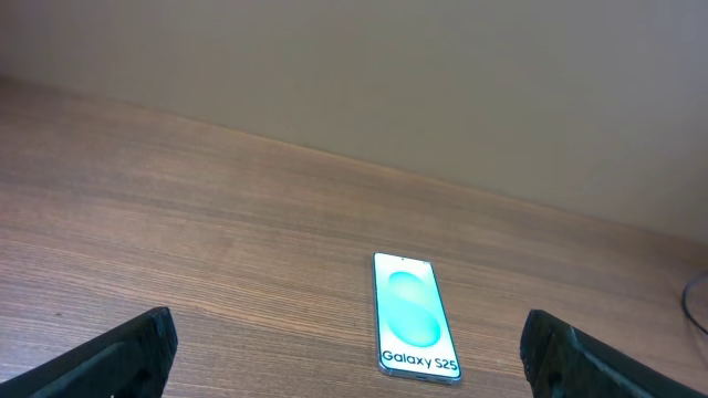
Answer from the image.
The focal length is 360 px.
distance camera the phone at (x=414, y=337)
[centimetres] Just the number.
Answer: 31.4
Is the phone at (x=414, y=337) on the left or right of the gripper as seen in the photo?
Answer: right
